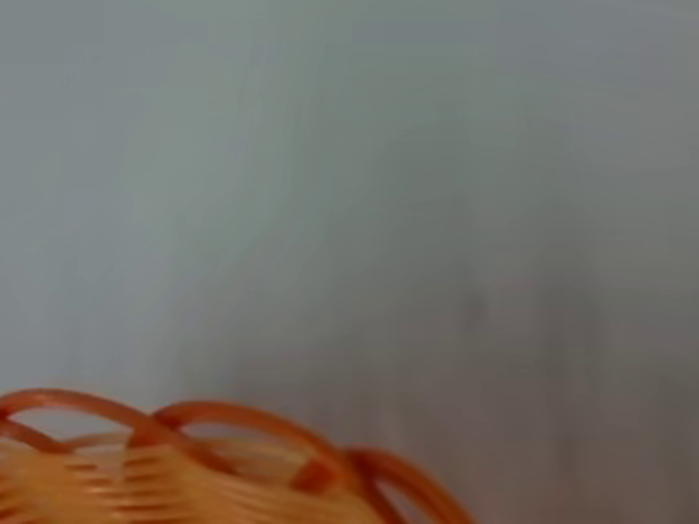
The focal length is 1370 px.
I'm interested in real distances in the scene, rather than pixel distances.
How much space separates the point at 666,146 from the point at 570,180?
0.018m

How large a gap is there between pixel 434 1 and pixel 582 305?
65 mm

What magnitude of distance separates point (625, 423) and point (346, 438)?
5.7cm

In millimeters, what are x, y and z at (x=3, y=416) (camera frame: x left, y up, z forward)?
(82, -37, 325)

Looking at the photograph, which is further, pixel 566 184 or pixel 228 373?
pixel 228 373

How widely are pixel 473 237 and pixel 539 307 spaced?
0.061ft

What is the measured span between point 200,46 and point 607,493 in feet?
0.432

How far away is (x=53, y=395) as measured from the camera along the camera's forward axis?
0.314 m

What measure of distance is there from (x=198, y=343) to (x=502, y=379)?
0.074m

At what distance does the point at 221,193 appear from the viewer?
0.290m

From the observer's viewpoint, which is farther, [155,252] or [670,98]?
[155,252]

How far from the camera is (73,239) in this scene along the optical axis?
319mm

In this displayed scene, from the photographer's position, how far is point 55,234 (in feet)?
1.061

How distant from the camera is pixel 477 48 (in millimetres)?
252

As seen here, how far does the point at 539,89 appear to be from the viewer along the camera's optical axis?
0.244 meters

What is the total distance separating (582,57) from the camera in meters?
0.239

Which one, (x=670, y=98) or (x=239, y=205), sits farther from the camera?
(x=239, y=205)

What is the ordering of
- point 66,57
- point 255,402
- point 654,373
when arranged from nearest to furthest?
1. point 654,373
2. point 255,402
3. point 66,57

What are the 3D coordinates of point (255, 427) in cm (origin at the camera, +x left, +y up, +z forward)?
(1.8, -3.1, 26.1)

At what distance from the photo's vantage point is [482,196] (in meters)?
0.249

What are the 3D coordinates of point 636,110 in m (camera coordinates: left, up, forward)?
(-0.047, 0.025, 0.232)

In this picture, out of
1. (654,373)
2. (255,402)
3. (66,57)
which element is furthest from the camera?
(66,57)

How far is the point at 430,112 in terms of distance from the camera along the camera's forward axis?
0.258 m
